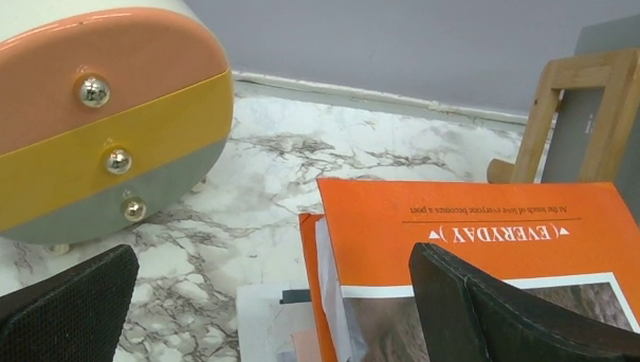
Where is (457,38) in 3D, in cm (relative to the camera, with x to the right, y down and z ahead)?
(16.7, -17.3, 57.4)

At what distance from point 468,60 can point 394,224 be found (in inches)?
18.19

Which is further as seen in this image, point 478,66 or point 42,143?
point 478,66

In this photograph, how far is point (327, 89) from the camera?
0.630m

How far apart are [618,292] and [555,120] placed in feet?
1.053

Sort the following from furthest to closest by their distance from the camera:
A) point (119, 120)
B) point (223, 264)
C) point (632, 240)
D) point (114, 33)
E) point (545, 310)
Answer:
point (223, 264)
point (119, 120)
point (114, 33)
point (632, 240)
point (545, 310)

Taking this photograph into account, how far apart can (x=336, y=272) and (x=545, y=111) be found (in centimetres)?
39.8

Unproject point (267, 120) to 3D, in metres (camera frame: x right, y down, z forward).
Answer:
(-0.068, -0.077, 0.586)

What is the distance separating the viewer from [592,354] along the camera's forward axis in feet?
0.205

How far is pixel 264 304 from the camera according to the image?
0.408 metres

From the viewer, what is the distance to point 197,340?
42.1 cm

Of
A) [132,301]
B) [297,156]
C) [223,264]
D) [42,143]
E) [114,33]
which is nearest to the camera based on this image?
[114,33]

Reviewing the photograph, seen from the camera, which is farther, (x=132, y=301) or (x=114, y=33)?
(x=132, y=301)

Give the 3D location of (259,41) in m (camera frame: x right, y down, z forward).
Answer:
(-0.078, -0.178, 0.589)

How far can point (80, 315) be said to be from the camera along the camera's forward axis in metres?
0.105

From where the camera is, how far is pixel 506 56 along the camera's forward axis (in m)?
0.593

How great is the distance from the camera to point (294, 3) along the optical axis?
1.776 feet

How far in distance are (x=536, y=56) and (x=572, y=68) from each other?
153mm

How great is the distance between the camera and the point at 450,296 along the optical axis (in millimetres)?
114

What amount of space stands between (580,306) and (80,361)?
0.678ft

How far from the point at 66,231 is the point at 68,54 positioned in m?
0.186

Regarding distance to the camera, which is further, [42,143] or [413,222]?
[42,143]

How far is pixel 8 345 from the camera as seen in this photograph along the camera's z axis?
3.06 inches
